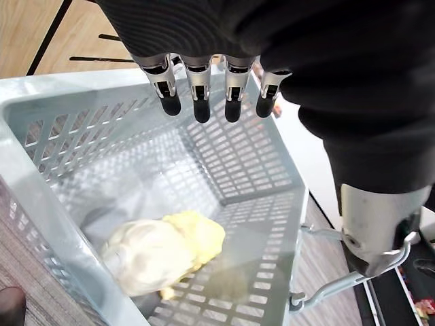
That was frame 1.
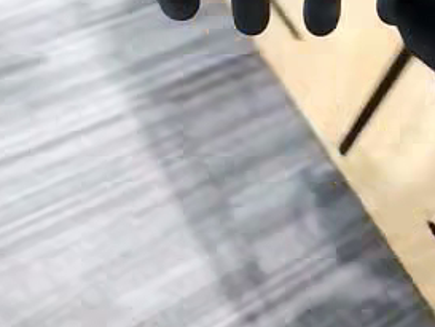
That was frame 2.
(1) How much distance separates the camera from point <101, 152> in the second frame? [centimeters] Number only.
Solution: 66.7
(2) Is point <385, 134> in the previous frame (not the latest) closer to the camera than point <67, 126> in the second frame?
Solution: Yes.
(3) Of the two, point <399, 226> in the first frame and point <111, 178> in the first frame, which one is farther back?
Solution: point <111, 178> in the first frame
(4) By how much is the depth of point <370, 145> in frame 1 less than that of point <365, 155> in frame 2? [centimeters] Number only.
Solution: 39.1
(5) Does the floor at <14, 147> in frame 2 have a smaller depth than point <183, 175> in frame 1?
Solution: No.
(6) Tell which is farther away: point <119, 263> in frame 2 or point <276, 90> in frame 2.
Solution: point <276, 90> in frame 2
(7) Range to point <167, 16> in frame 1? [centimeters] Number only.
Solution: 6.3
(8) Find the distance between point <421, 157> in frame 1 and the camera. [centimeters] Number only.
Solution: 12.0
